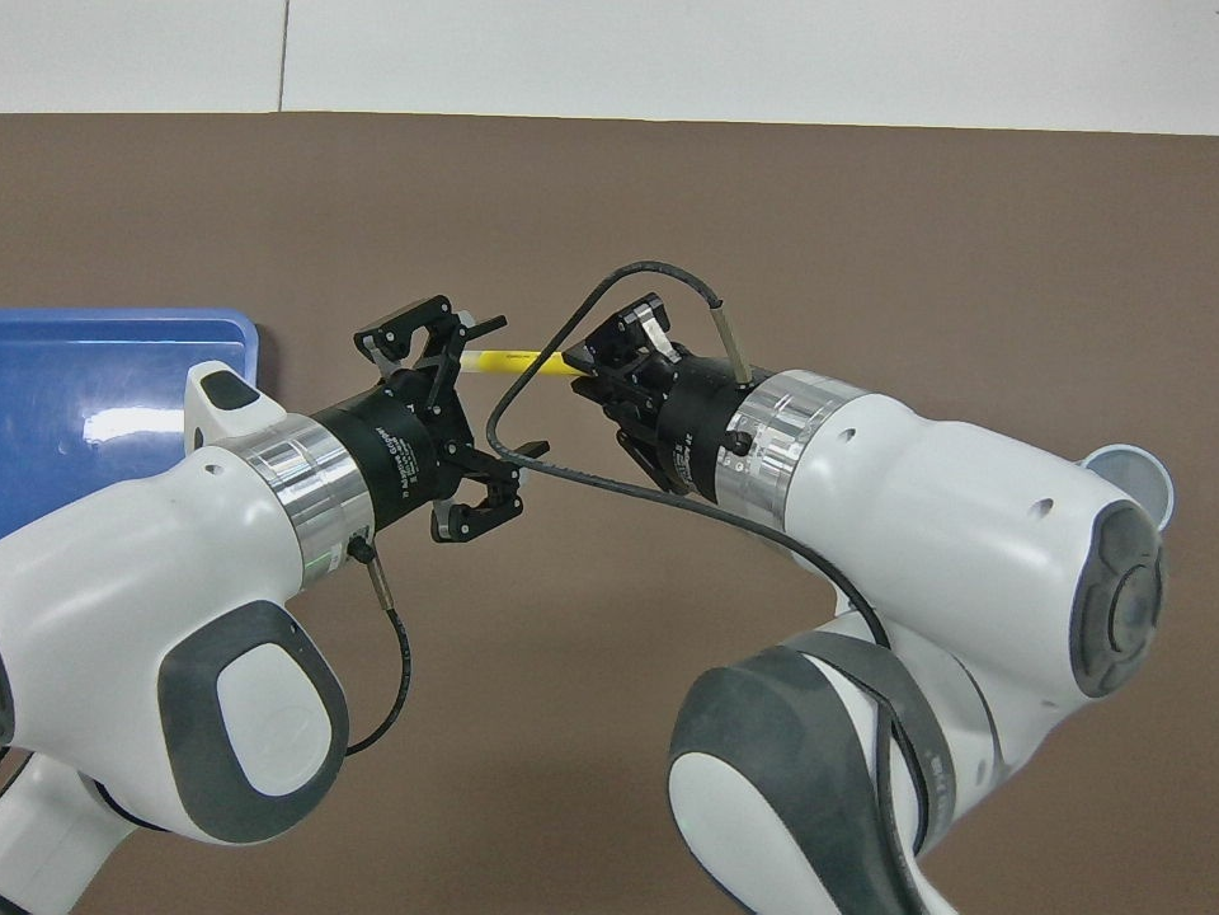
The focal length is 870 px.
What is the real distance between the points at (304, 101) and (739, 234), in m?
0.486
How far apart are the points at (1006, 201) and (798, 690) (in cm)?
77.3
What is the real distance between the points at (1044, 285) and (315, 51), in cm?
81.6
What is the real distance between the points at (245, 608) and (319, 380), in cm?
53.3
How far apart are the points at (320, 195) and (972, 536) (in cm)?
82.2
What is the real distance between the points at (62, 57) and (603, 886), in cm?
102.8
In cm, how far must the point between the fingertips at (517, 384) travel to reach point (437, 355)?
7.6
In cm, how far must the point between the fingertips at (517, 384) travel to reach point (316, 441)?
18.3
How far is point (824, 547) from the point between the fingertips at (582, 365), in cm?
25.2
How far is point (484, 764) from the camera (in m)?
0.838
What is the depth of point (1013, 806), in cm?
83.2
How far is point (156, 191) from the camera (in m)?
0.920
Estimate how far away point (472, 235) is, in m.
0.922
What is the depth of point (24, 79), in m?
0.937
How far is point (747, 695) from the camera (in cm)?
33.2
